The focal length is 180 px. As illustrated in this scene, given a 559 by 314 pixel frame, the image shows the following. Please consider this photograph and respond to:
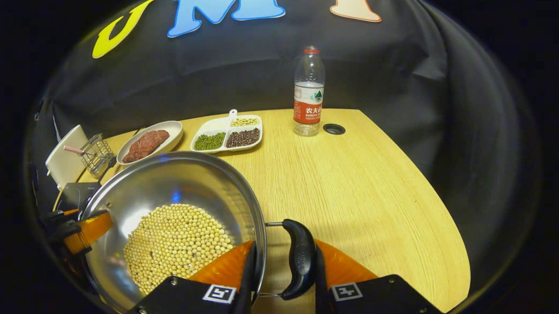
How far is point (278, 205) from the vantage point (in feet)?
0.735

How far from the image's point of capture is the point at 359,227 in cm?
18.3

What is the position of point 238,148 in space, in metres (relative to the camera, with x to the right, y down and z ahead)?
(-0.077, -0.019, 0.321)

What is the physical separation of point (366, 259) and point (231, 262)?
152mm

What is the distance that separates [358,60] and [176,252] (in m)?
0.615

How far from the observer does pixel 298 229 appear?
0.124 metres

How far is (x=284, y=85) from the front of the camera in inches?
17.88

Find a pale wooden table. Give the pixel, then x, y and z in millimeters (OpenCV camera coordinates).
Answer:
[364,189], at (130, 54, 234)

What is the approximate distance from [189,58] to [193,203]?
45.1 cm

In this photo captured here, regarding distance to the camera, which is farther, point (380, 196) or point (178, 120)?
point (178, 120)

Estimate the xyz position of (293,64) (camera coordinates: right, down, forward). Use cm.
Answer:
(3.9, -29.2, 41.0)

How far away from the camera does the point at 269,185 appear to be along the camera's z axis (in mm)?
257

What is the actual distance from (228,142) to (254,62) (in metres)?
0.269

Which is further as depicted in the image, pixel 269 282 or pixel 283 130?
pixel 283 130

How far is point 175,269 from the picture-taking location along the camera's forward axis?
12.9 cm

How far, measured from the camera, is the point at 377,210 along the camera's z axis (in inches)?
7.92

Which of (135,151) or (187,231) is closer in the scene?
(187,231)

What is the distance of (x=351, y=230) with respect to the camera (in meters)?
0.181
